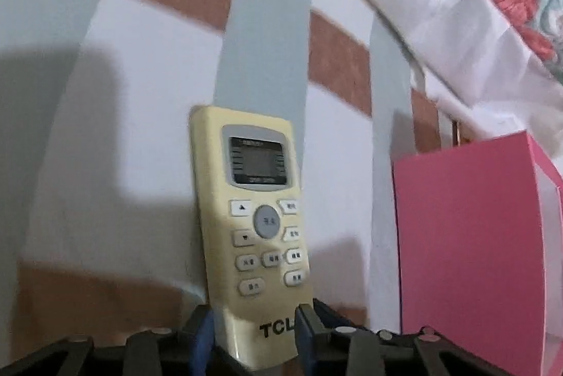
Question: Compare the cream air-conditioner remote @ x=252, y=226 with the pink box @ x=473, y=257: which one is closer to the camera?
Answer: The cream air-conditioner remote.

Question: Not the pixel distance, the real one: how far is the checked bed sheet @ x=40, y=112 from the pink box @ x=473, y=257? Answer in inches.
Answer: Approximately 9.7 inches.

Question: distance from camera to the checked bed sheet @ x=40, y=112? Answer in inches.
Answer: Approximately 4.9 inches.

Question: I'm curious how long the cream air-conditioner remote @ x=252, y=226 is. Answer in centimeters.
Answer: Approximately 11.4 centimeters.

